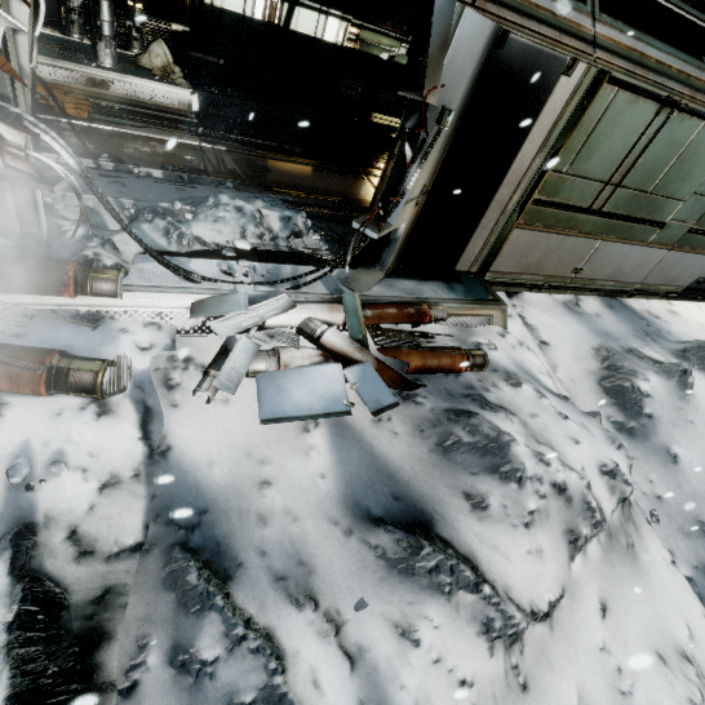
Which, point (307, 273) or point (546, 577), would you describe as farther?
point (307, 273)

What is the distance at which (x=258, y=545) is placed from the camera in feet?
9.29

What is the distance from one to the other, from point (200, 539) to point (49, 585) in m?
0.83

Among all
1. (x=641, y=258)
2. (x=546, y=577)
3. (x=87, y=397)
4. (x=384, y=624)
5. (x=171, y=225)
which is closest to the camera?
(x=384, y=624)

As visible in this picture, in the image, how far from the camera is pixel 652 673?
11.2 ft

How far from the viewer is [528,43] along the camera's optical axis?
4.05 meters

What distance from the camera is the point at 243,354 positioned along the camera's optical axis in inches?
140

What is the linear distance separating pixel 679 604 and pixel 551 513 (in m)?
1.96

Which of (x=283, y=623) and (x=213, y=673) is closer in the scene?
(x=213, y=673)

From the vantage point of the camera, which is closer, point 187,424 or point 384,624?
point 384,624

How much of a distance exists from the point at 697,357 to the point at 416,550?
5.94 m

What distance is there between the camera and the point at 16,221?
3.57 m

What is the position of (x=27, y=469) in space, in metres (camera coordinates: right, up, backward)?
(-1.98, -0.71, -2.45)

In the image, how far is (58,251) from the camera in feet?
12.1

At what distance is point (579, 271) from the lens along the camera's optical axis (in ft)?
22.4

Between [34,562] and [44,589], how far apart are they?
0.59 ft

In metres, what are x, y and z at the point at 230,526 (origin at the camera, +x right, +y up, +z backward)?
(-0.85, -1.20, -2.88)

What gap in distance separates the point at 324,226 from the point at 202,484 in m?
3.89

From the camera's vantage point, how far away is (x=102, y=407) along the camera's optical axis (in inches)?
117

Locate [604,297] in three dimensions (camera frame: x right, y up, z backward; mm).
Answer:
(4508, 1004, -7606)

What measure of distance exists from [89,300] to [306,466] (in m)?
2.39

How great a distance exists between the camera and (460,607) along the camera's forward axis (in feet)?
9.20

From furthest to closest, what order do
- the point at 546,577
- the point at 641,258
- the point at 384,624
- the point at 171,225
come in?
the point at 641,258 > the point at 171,225 > the point at 546,577 > the point at 384,624
